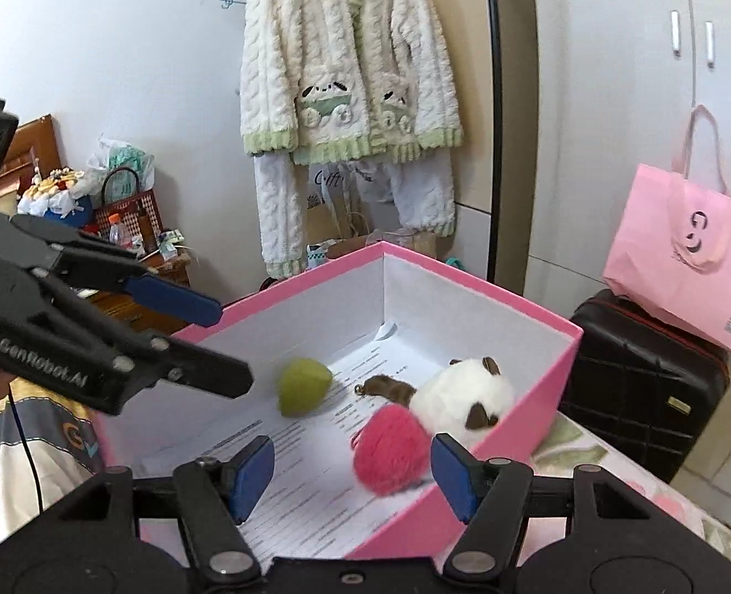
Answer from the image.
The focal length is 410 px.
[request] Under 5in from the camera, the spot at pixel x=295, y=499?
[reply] No.
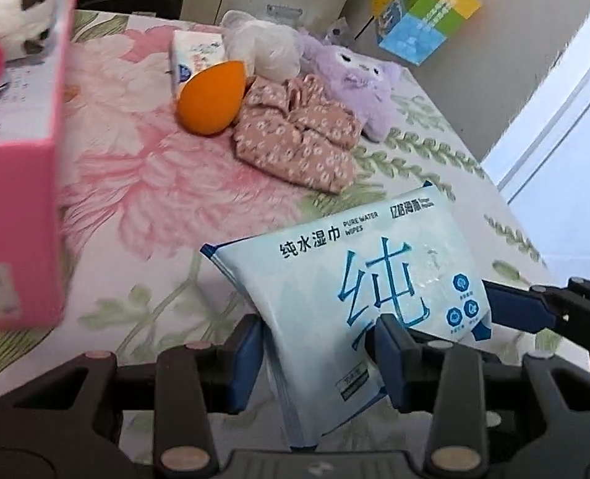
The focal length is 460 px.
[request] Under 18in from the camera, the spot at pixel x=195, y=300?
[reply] Yes.
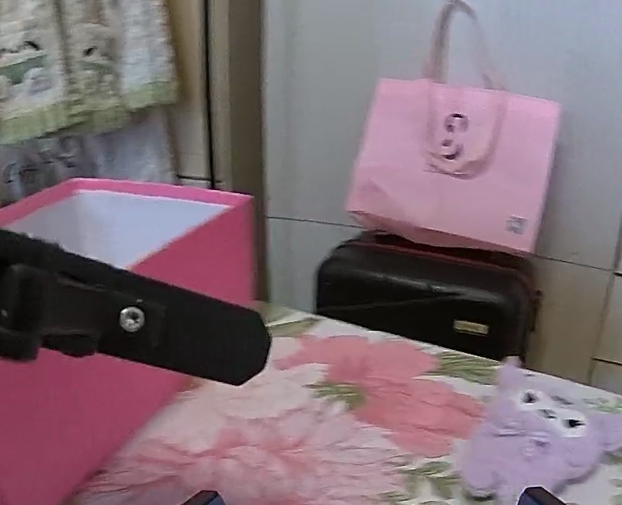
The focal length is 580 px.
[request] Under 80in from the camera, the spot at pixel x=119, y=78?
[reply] Yes.
